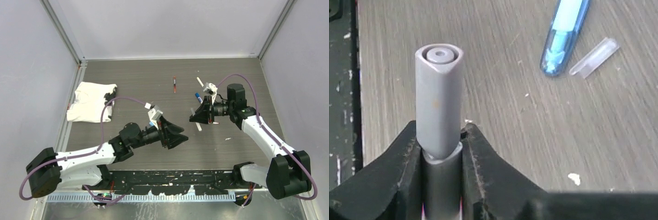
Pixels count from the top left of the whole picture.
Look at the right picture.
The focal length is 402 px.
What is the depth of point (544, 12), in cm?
38.1
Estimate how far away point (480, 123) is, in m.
0.36
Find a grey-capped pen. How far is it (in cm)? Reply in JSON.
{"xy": [438, 92], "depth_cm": 10.0}
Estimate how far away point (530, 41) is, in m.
0.37
